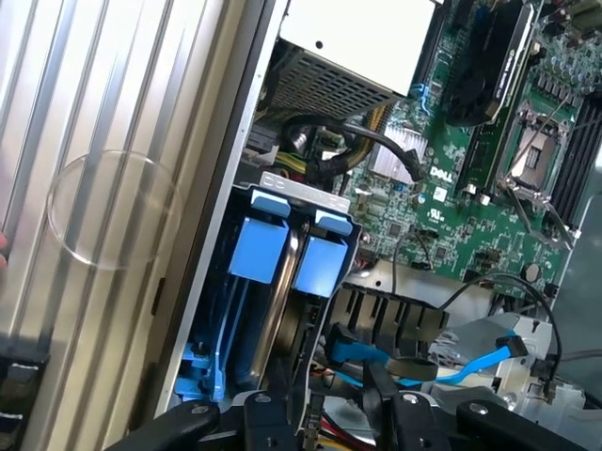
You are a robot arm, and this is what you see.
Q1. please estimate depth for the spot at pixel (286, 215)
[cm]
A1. 16.1

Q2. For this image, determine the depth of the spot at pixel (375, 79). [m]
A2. 0.160

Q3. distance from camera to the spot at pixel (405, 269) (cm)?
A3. 37.1

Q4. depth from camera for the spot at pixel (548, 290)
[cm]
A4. 41.5

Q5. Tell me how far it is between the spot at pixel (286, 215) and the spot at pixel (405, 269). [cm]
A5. 24.2

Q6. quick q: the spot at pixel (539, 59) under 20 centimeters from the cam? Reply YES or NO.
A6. NO

